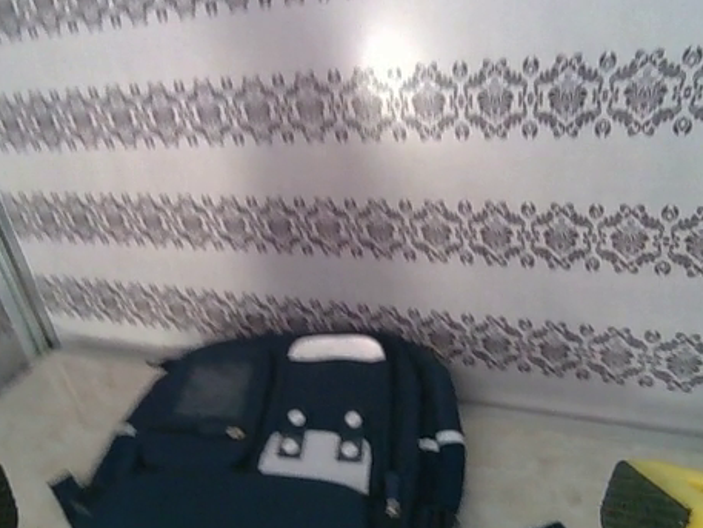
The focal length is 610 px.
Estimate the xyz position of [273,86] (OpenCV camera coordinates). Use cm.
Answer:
(-8.0, -17.9, 60.9)

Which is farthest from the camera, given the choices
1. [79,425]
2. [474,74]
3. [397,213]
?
[79,425]

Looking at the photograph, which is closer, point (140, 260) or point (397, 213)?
point (397, 213)

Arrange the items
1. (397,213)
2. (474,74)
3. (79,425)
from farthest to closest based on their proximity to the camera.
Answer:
(79,425) → (397,213) → (474,74)

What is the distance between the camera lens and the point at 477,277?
64.2 cm

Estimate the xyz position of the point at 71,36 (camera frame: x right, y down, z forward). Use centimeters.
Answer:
(-31.4, -25.6, 65.3)

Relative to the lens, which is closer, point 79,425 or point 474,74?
point 474,74

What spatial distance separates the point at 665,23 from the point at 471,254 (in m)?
0.261

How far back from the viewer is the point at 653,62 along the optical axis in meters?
0.496

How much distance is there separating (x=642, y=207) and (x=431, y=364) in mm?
257

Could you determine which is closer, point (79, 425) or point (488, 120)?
point (488, 120)

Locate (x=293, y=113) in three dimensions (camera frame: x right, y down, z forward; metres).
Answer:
(-0.060, -0.154, 0.617)

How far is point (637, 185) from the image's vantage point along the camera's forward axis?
54.7 cm

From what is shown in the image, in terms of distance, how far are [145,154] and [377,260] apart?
0.302 meters

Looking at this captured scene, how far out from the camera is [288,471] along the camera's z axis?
22.37 inches

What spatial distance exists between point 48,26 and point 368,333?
506 mm

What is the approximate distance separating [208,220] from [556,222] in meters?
0.389

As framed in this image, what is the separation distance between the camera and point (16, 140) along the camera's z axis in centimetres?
75.7

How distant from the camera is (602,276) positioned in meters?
0.598

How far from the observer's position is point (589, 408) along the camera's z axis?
666mm

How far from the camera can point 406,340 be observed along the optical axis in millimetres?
698

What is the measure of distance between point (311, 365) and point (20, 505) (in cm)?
35.2

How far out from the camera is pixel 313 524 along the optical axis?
19.40 inches
